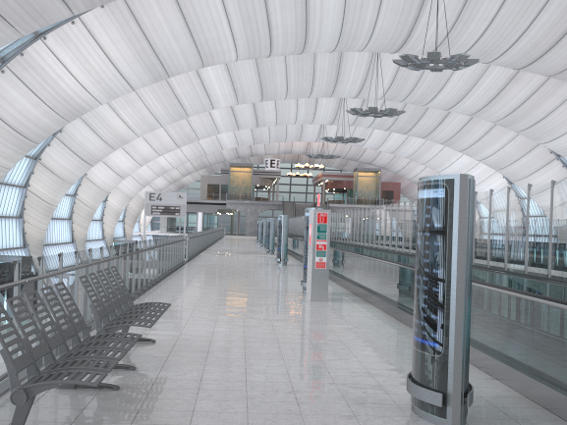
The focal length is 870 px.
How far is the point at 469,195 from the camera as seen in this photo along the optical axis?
6.45 metres

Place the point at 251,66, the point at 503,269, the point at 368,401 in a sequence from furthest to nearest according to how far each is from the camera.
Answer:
the point at 251,66, the point at 503,269, the point at 368,401

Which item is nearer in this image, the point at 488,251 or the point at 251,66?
the point at 488,251

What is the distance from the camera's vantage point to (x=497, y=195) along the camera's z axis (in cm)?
1439

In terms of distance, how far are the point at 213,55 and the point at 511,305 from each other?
41.1 meters

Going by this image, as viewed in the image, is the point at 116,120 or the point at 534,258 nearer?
the point at 534,258

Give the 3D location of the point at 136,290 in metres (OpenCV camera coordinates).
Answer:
(-2.91, 1.53, 17.17)

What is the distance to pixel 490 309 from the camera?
9.32 meters

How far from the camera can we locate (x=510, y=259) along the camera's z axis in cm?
1358

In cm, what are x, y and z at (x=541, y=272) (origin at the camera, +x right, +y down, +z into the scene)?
(361, 84, 1216)

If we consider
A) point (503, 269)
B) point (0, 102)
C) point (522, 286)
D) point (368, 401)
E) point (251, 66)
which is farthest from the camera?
point (251, 66)

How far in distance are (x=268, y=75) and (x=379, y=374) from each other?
2191 inches

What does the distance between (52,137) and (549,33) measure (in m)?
34.4

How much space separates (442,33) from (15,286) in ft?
139

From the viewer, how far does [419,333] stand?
6.83 meters

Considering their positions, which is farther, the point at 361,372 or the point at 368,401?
the point at 361,372

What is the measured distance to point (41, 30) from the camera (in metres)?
41.5

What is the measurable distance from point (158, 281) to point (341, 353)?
462 inches

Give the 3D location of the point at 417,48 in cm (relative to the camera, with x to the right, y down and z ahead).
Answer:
(765, -939, 4993)

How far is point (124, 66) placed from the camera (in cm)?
4577

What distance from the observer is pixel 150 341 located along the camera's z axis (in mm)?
10462

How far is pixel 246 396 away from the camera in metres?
7.37

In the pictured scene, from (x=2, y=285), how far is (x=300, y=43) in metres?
42.6
